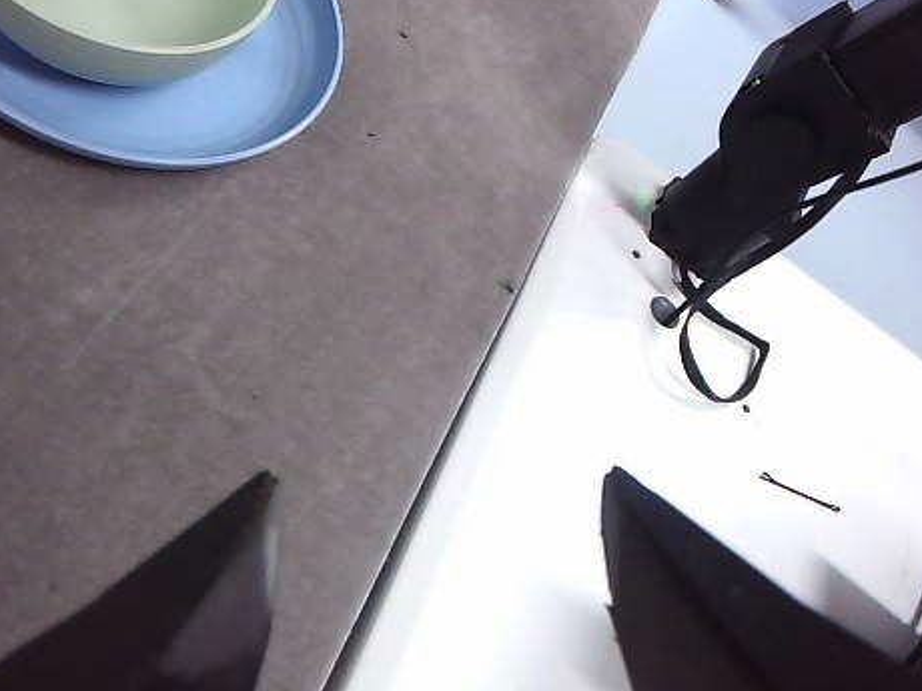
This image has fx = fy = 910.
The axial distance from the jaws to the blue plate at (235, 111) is 33cm.
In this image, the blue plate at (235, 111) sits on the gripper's left.
